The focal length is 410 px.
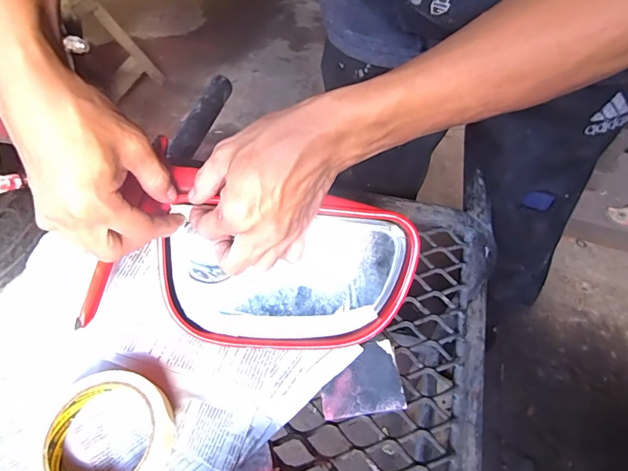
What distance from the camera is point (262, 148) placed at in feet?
0.826

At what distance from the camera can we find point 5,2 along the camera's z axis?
223mm

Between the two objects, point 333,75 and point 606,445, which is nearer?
point 333,75

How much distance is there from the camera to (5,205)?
861 millimetres

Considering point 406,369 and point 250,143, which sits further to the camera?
point 406,369

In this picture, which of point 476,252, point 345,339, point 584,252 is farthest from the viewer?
point 584,252

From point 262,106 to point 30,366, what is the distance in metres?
1.275

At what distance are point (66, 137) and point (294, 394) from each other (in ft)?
0.786

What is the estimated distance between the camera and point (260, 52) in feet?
5.521

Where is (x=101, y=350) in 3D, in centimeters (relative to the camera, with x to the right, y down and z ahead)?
(-18.5, 10.2, 36.1)

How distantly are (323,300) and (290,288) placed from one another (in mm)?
28

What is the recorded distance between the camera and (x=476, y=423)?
0.332 metres

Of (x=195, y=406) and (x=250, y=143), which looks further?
(x=195, y=406)

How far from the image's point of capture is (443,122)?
0.250 metres

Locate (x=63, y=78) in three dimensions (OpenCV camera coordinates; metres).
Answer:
(-0.133, -0.083, 0.232)

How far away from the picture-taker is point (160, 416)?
0.309 m

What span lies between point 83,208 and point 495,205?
1.367ft

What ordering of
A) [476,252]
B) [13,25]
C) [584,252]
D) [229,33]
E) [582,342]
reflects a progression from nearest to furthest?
[13,25] < [476,252] < [582,342] < [584,252] < [229,33]

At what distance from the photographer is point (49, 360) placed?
36.3 cm

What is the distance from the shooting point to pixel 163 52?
1675 millimetres

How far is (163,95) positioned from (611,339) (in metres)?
1.594

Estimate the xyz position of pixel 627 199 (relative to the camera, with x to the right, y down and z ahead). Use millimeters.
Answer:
(874, -97, 1142)

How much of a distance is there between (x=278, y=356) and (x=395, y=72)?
0.792 feet
